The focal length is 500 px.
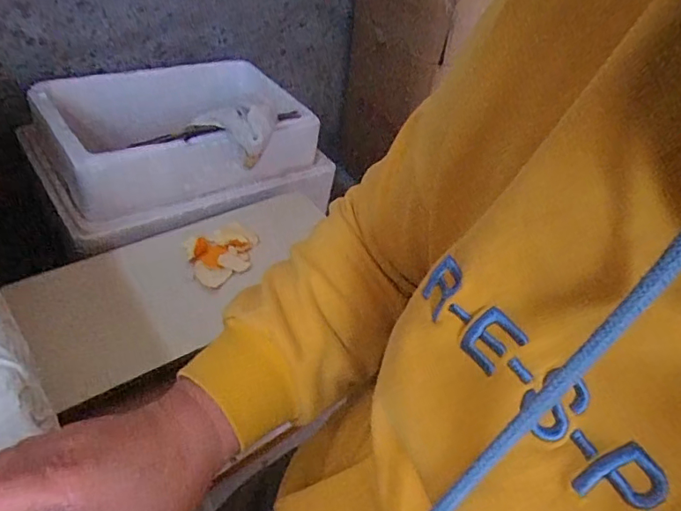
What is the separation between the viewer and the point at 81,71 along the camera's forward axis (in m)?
0.896

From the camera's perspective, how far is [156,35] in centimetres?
91.9

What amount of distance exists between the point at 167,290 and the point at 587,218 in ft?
2.113

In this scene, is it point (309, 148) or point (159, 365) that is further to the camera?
point (309, 148)

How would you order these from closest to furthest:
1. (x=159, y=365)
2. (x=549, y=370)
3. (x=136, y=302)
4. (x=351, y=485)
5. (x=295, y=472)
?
(x=549, y=370), (x=351, y=485), (x=295, y=472), (x=159, y=365), (x=136, y=302)

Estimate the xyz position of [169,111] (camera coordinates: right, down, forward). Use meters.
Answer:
(-0.325, -0.274, 0.950)

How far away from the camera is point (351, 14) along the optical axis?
121.9 cm

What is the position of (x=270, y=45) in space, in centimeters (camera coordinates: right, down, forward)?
(-15.6, -47.1, 111.9)

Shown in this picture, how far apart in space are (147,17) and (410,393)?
0.911 meters

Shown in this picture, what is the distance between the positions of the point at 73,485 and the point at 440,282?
208 millimetres

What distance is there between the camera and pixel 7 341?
36.4 cm

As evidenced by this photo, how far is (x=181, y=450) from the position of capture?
279mm

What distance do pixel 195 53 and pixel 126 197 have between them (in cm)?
41.0

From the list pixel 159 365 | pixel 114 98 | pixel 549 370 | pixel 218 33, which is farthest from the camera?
pixel 218 33

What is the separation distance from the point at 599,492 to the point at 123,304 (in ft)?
2.131

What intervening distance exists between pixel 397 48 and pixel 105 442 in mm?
983

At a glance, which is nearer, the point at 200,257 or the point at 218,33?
the point at 200,257

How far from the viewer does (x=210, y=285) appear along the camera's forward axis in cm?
69.7

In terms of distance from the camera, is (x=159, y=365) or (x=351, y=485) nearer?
(x=351, y=485)

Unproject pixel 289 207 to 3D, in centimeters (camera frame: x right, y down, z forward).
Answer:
(-9.2, -8.7, 90.2)

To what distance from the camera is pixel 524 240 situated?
0.564 ft

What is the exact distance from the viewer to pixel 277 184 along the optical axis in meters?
0.887

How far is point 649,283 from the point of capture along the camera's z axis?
13.6 cm
